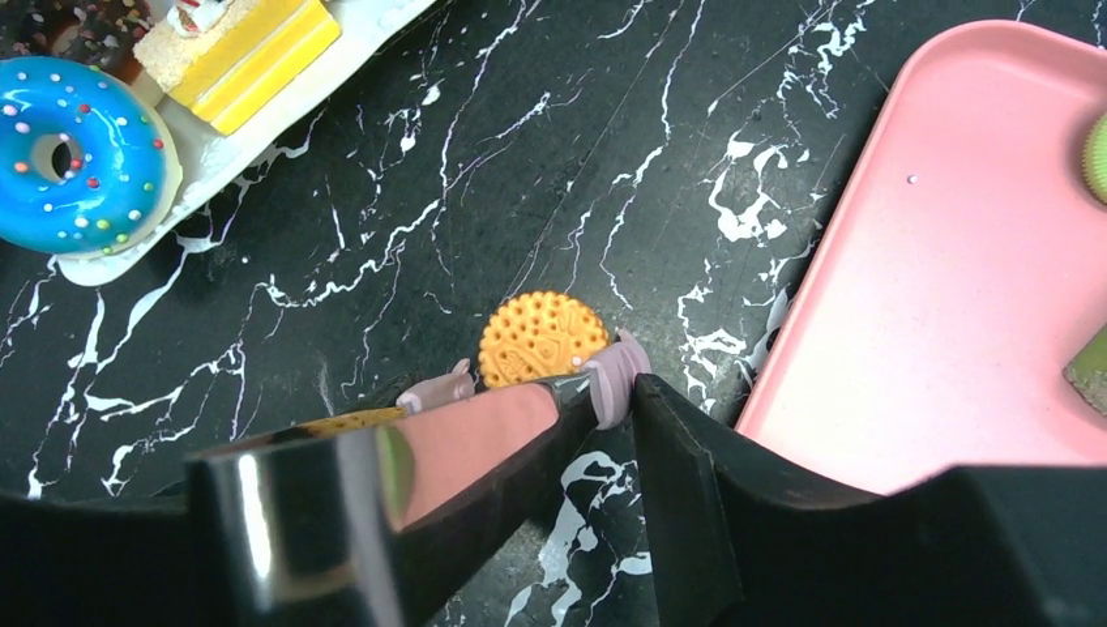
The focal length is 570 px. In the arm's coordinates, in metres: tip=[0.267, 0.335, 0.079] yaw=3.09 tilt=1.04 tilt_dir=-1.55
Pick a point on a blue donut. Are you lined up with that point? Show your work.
Blue donut: pixel (71, 157)
Where the gripper would land if lowered vertically: (553, 394)
Offset right in the picture ≈ -0.167 m
Offset up in the picture ≈ 0.085 m
Picture right, in the arm's axes = (cos(yaw), sin(yaw)) = (cos(3.09), sin(3.09)) = (-0.999, 0.052)
Picture up, in the arm's axes = (-sin(yaw), cos(yaw)) = (-0.052, -0.999)
Move = offset right × picture right + offset up × picture up = -0.167 × (-0.999, 0.052) + 0.085 × (-0.052, -0.999) = (0.162, -0.094) m
Goal = tip + move = (0.267, 0.335) + (0.162, -0.094) = (0.429, 0.241) m
Length of the move = √(0.162² + (-0.094)²) = 0.187 m
Lined up (within 0.02 m)? 0.187 ≥ 0.02, so no
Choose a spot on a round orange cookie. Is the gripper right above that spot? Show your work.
Round orange cookie: pixel (542, 340)
Where the gripper would land if lowered vertically: (553, 394)
Offset right in the picture ≈ -0.002 m
Offset up in the picture ≈ 0.019 m
Picture right, in the arm's axes = (cos(yaw), sin(yaw)) = (cos(3.09), sin(3.09)) = (-0.999, 0.052)
Picture up, in the arm's axes = (-sin(yaw), cos(yaw)) = (-0.052, -0.999)
Move = offset right × picture right + offset up × picture up = -0.002 × (-0.999, 0.052) + 0.019 × (-0.052, -0.999) = (0.001, -0.019) m
Goal = tip + move = (0.267, 0.335) + (0.001, -0.019) = (0.268, 0.316) m
Length of the move = √(0.001² + (-0.019)²) = 0.019 m
Lined up (within 0.02 m)? 0.019 < 0.02, so yes
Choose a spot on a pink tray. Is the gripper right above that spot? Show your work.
Pink tray: pixel (940, 301)
Where the gripper would land if lowered vertically: (553, 394)
Offset right in the picture ≈ 0.140 m
Offset up in the picture ≈ 0.030 m
Picture right, in the arm's axes = (cos(yaw), sin(yaw)) = (cos(3.09), sin(3.09)) = (-0.999, 0.052)
Picture up, in the arm's axes = (-sin(yaw), cos(yaw)) = (-0.052, -0.999)
Move = offset right × picture right + offset up × picture up = 0.140 × (-0.999, 0.052) + 0.030 × (-0.052, -0.999) = (-0.141, -0.023) m
Goal = tip + move = (0.267, 0.335) + (-0.141, -0.023) = (0.126, 0.312) m
Length of the move = √((-0.141)² + (-0.023)²) = 0.143 m
Lined up (within 0.02 m)? 0.143 ≥ 0.02, so no
